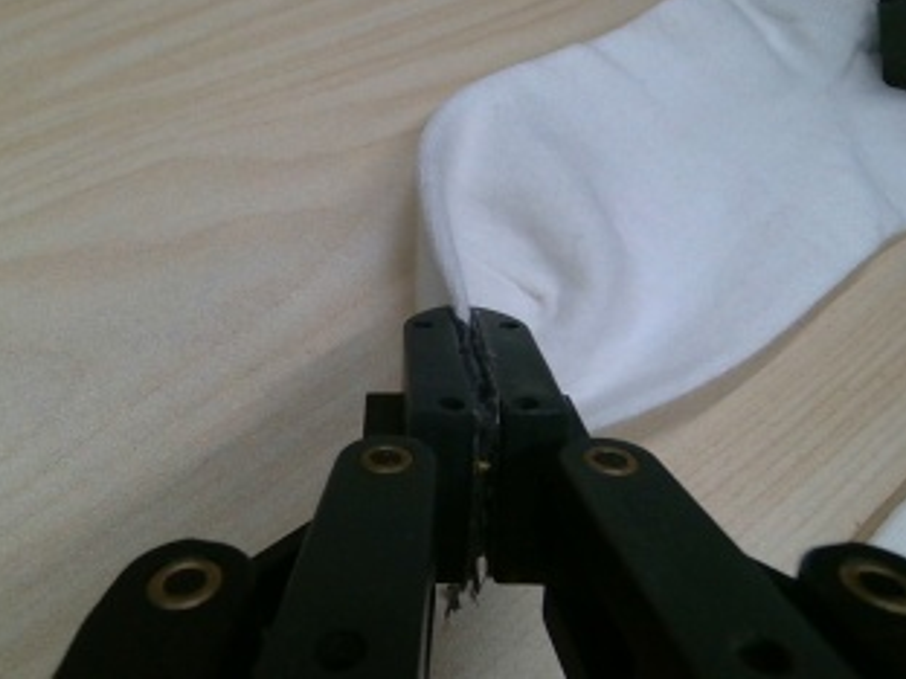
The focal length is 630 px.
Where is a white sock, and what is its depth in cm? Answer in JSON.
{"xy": [669, 175], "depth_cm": 14.0}
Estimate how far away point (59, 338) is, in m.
0.108
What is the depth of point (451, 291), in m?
0.102
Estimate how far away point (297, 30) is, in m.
0.146
